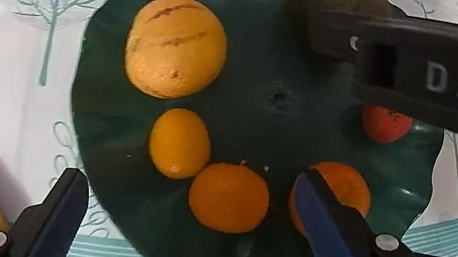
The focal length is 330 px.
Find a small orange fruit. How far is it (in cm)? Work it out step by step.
Position in the image: (230, 198)
Edge pixels: (188, 193), (268, 204)
Size in the image = √((268 - 188)² + (204 - 193)²) = 81 px
True size ≈ 4.0 cm
Depth = focal length · true size / size in the image = 330 · 4.0 / 81 = 16.3 cm
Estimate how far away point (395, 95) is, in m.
0.063
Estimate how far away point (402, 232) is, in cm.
16.0
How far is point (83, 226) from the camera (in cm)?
17.4
